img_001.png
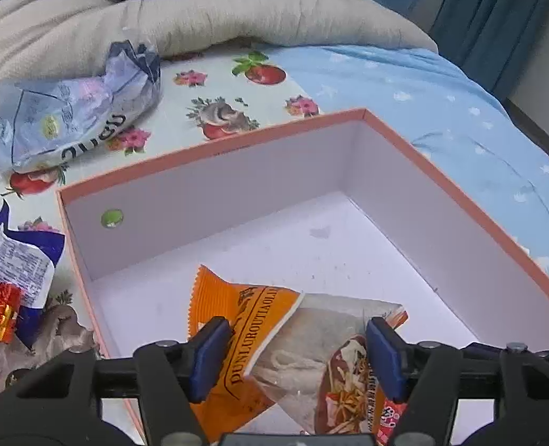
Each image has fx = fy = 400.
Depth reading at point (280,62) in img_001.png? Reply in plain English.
Point (280,62) in img_001.png lies at roughly 651 mm from the camera.
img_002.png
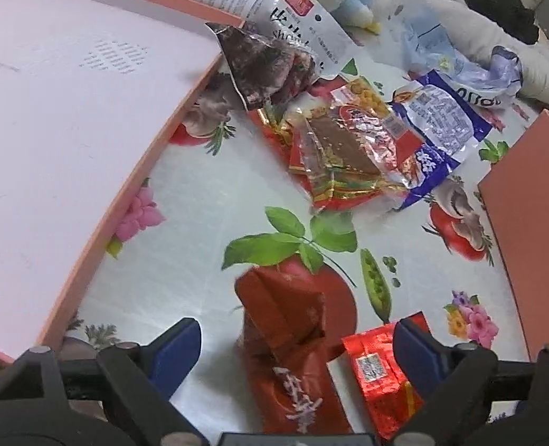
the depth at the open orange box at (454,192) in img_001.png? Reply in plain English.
The open orange box at (454,192) in img_001.png appears at a camera distance of 322 mm.
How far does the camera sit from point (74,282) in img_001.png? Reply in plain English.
Point (74,282) in img_001.png lies at roughly 337 mm from the camera.
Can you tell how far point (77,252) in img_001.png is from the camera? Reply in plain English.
Relative to the camera, point (77,252) in img_001.png sits at a depth of 252 mm.
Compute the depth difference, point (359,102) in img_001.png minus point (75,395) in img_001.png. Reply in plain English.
The extra depth of point (359,102) in img_001.png over point (75,395) in img_001.png is 534 mm.
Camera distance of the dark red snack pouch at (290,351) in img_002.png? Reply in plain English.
The depth of the dark red snack pouch at (290,351) in img_002.png is 154 mm.
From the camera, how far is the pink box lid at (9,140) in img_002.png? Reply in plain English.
In camera coordinates, the pink box lid at (9,140) in img_002.png has a depth of 208 mm.
